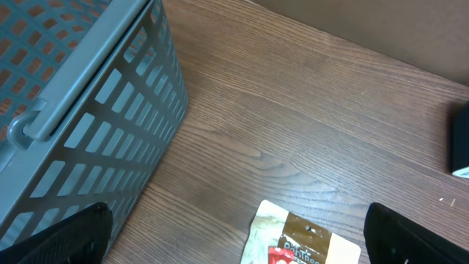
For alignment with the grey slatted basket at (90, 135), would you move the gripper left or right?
left
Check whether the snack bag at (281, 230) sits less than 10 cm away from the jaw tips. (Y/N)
N
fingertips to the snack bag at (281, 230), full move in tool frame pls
right 6.7 cm, down 21.1 cm, forward 18.0 cm
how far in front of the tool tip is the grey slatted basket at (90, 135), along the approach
8.5 cm
